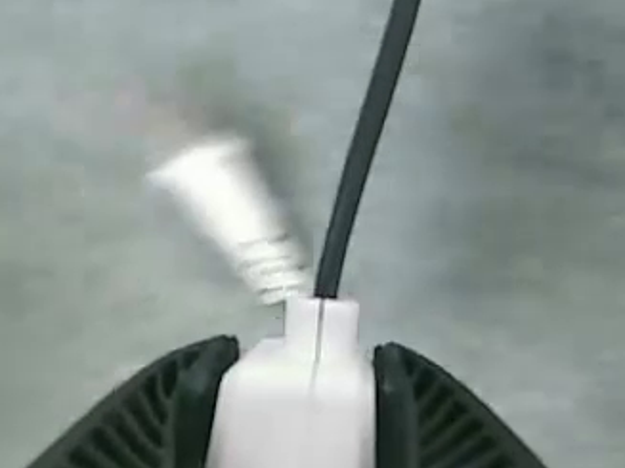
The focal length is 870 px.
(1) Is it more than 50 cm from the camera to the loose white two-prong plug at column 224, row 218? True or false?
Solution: false
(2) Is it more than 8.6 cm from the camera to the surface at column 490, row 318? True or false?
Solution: true
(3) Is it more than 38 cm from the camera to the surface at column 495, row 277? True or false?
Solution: false
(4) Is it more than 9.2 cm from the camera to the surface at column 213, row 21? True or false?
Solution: true
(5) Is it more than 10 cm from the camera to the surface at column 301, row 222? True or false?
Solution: true
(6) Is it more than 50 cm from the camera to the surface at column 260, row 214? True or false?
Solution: false
